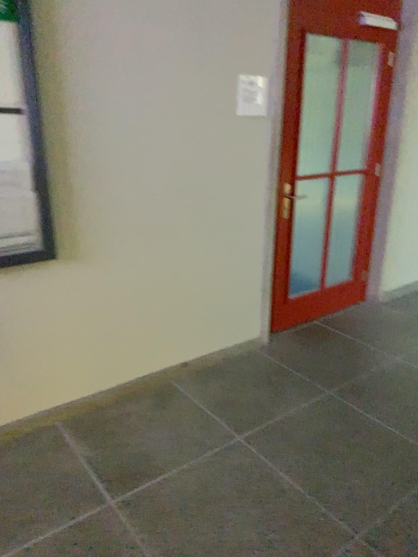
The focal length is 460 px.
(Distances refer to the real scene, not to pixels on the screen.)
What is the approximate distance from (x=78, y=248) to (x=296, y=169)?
2.38 metres

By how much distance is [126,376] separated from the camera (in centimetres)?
261

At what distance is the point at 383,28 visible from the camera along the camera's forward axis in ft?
10.3

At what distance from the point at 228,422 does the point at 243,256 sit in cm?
105

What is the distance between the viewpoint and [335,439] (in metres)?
2.25

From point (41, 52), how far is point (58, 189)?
1.85ft

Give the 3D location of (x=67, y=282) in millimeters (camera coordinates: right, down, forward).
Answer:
(-686, 51, 2250)

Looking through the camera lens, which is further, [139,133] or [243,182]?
[243,182]

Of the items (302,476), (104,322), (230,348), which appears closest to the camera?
(302,476)

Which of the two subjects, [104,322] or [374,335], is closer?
[104,322]

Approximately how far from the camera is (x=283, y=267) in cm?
327

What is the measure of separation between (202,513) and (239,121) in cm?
199

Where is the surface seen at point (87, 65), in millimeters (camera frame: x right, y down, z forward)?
(-532, -910, 2025)

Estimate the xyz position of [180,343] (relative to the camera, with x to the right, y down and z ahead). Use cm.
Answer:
(-17, 44, 281)

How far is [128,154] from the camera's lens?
2.26 m

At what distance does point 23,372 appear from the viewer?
7.31ft

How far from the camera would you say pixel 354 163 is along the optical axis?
12.5 ft

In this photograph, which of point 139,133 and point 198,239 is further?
point 198,239

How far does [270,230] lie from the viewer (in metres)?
3.11

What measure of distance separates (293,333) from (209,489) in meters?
1.61

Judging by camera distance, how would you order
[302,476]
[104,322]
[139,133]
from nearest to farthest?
[302,476] < [139,133] < [104,322]

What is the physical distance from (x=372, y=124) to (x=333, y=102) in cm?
42

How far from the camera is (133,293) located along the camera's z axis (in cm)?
250
